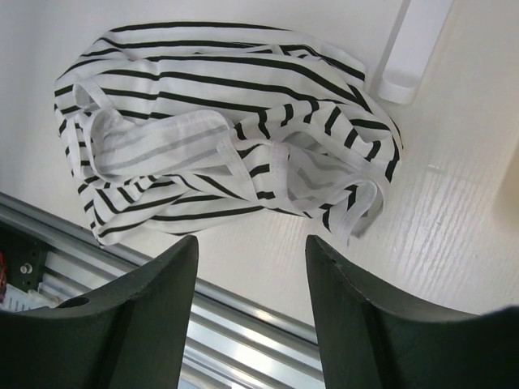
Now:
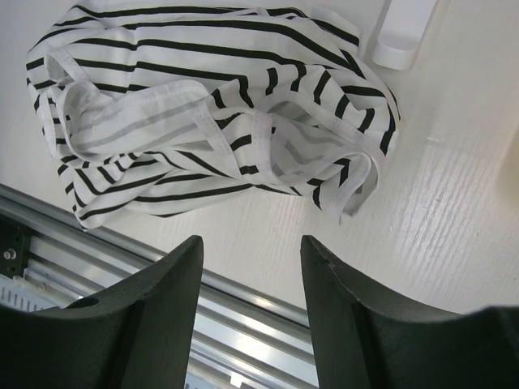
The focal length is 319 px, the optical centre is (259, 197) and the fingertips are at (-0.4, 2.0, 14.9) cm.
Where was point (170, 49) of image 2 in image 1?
[190, 81]
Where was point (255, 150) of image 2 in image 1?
[273, 178]
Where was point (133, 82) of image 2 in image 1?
[155, 110]
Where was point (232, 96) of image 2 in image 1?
[251, 129]
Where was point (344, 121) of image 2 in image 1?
[352, 151]
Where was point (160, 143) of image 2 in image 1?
[180, 168]
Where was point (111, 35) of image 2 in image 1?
[135, 66]
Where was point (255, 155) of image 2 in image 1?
[273, 182]
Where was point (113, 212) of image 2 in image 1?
[131, 230]
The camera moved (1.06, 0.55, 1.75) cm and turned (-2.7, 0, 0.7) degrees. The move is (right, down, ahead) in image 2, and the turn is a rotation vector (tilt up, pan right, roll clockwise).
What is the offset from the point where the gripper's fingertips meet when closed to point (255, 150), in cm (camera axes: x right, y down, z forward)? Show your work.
In image 1: (273, 178)
Lens distortion: small
With the camera's turn undone = (273, 178) rotated by (2.7, 0, -0.7) degrees = (273, 163)
Disparity in x = 273 - 255 = 18 px
Pixels from centre = 273 - 259 = 14 px
Depth = (focal length * move right - pixels from centre * move ahead) / disparity = (319 * 1.06 - 14 * 1.75) / 18 = (338.14 - 24.5) / 18 = 313.64 / 18 = 17.4 cm
Right of the camera = (x - centre x) * depth / focal length = (255 - 259) * 17.4 / 319 = -0.2 cm
Down from the camera = (y - centre y) * depth / focal length = (150 - 197) * 17.4 / 319 = -2.6 cm
From the fingertips = (right, down, depth) - fingertips = (-0.2, -2.6, 17.4) - (-0.4, 2.0, 14.9) = (0.2, -4.6, 2.5) cm
Is that point where the fingertips would close? no
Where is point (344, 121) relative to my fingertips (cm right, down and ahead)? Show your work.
In image 1: (352, 151)
Lens distortion: small
With the camera's turn undone = (352, 151) rotated by (2.7, 0, -0.7) degrees = (352, 134)
Disparity in y = 134 - 121 = 13 px
Pixels from centre = 134 - 197 = -63 px
Depth = (focal length * move down - pixels from centre * move ahead) / disparity = (319 * 0.55 - (-63) * 1.75) / 13 = (175.45 - (-110.25)) / 13 = 285.7 / 13 = 22.0 cm
Right of the camera = (x - centre x) * depth / focal length = (344 - 259) * 22.0 / 319 = 5.9 cm
Down from the camera = (y - centre y) * depth / focal length = (121 - 197) * 22.0 / 319 = -5.2 cm
From the fingertips = (right, down, depth) - fingertips = (5.9, -5.2, 22.0) - (-0.4, 2.0, 14.9) = (6.3, -7.2, 7.1) cm
Is that point where the fingertips would close? no
